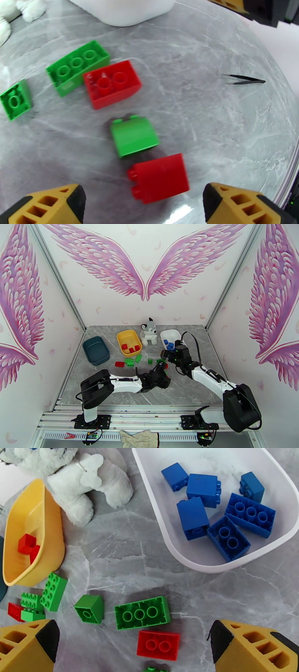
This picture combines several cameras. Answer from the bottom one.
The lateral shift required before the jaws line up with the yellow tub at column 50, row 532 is 5.6 in left.
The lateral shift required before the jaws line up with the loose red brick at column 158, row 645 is 1.0 in right.
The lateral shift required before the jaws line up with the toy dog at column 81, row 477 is 3.0 in left.
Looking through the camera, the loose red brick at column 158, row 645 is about 6.9 in away.
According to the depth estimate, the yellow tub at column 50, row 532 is 11.1 in from the camera.
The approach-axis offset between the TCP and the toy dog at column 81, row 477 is 7.8 in.
